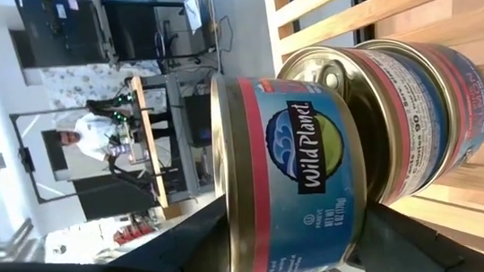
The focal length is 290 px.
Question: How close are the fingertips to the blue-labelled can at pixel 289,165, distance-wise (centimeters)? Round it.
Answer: 3 centimeters

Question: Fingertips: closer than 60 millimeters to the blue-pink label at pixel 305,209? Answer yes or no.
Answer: Yes

